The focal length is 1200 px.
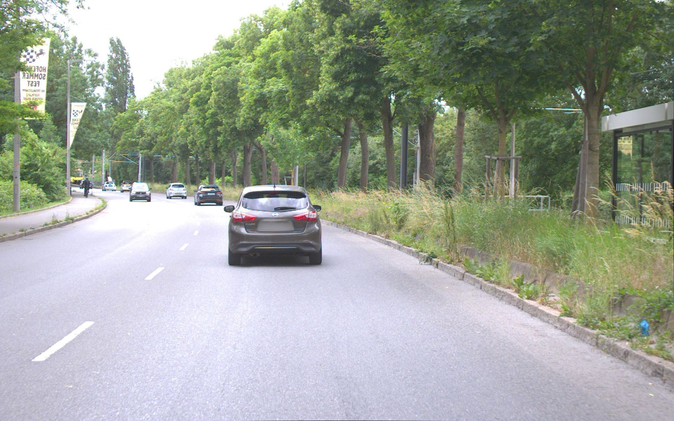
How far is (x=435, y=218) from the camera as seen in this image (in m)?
28.2

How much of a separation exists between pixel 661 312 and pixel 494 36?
7.66 m

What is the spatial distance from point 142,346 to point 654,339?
4704mm

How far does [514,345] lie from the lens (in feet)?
38.1

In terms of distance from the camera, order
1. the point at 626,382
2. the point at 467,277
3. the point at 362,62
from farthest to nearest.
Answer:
the point at 362,62, the point at 467,277, the point at 626,382

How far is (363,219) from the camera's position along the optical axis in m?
41.2

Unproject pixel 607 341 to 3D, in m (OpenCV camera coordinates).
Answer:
(2.52, 1.24, 11.10)

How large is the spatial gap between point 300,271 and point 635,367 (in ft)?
36.8

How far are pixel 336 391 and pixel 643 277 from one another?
4.78m

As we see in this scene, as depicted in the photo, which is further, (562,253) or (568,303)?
(562,253)

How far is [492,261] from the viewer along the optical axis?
19860 millimetres

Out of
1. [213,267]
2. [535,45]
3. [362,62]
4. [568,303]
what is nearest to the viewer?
[568,303]

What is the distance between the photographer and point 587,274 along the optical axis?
557 inches

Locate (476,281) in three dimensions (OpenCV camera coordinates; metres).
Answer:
(2.22, 1.17, 18.80)

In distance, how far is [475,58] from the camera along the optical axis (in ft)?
62.2

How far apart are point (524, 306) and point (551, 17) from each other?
609 centimetres

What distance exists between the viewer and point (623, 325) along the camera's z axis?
11.5 metres

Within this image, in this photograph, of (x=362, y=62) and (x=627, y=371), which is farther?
(x=362, y=62)

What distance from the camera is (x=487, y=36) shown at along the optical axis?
57.1ft

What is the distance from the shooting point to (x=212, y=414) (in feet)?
26.3

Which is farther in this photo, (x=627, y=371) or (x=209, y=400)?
(x=627, y=371)

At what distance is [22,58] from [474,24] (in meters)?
22.7

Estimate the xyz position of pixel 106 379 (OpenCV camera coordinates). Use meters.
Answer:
(-1.78, 1.34, 9.39)
